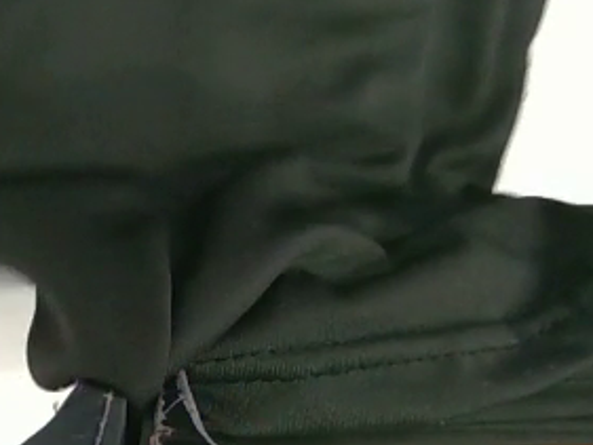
Find the depth of the black t-shirt near (x=216, y=43). In cm, please.
Answer:
roughly 21.0 cm
Check: point (x=47, y=226) nearer than 30 cm to camera?
Answer:
yes
Which one is more distant from the lens: point (x=146, y=222) or point (x=524, y=106)?
Answer:
point (x=524, y=106)
